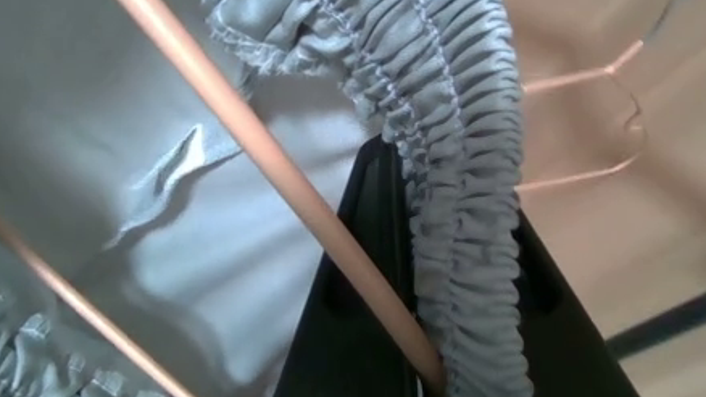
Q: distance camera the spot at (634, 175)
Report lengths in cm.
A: About 58.4 centimetres.
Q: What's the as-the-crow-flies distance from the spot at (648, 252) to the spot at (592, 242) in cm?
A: About 6.8 centimetres.
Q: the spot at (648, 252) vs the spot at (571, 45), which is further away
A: The spot at (648, 252).
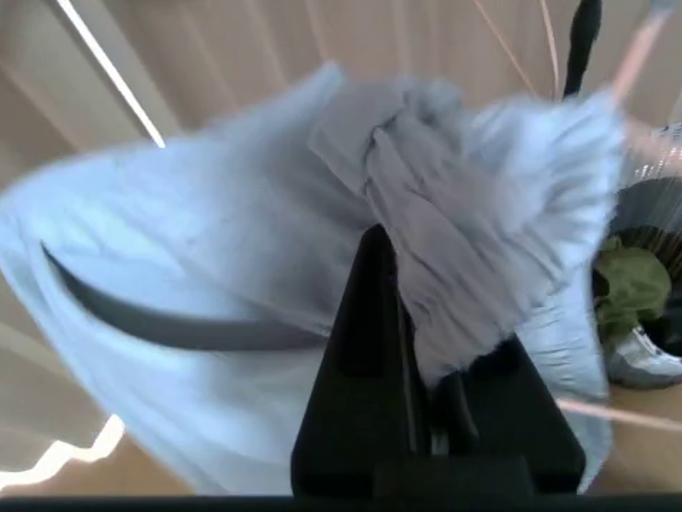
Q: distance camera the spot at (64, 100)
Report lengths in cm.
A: About 63.9 centimetres.
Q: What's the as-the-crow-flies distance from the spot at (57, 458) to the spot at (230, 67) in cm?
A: About 119.5 centimetres.
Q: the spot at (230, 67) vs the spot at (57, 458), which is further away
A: The spot at (57, 458).
